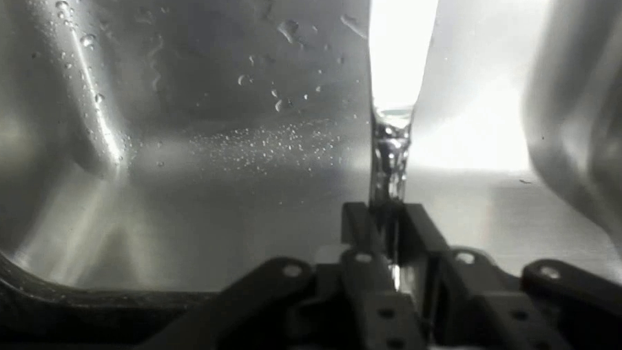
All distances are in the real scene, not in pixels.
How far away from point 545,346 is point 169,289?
9.87 inches

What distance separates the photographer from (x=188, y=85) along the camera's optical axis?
1.141 ft

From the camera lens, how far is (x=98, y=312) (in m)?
0.290

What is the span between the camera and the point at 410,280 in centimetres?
15.7

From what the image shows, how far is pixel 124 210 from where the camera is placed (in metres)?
0.351

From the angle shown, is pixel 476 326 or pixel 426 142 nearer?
pixel 476 326

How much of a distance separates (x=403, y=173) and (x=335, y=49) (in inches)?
7.29

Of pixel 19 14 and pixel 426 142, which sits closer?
pixel 19 14

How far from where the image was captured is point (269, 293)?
0.362 feet

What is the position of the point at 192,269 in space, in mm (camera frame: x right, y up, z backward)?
(-75, -60, -318)

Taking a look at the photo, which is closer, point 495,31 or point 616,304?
point 616,304

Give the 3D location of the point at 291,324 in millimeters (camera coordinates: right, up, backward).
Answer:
(-5, -35, -117)

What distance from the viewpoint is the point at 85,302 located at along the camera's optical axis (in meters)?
0.289

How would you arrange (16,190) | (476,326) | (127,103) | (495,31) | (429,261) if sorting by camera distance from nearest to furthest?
1. (476,326)
2. (429,261)
3. (16,190)
4. (495,31)
5. (127,103)

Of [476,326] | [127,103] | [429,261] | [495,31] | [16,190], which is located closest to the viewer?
[476,326]

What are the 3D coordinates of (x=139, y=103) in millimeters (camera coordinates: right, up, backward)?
(-122, 51, -355)

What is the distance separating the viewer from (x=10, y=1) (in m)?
0.285

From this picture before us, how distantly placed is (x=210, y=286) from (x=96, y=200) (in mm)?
105

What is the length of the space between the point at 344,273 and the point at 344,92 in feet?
0.790

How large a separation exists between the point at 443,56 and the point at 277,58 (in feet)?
0.353

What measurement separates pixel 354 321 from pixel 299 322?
0.024m

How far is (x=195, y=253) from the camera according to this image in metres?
0.330

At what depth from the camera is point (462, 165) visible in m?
0.371
